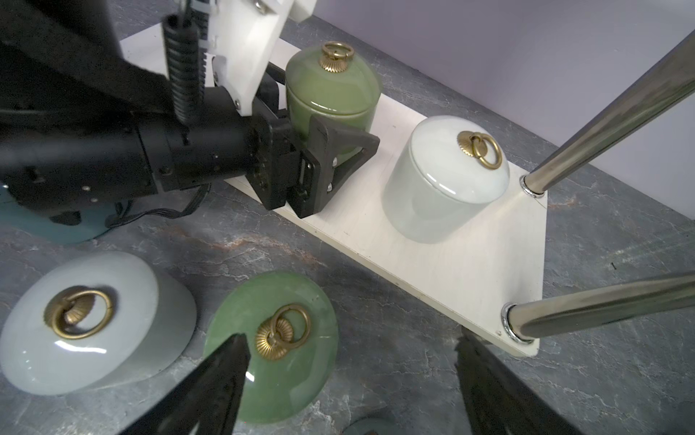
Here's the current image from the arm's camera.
What's the approach distance from the fingertips to the white canister located at <447, 176>? Reply in plain English. -> 3.5 inches ahead.
Gripper pointing at the white canister located at <447, 176> with under 1.3 inches of offset from its axis? -> no
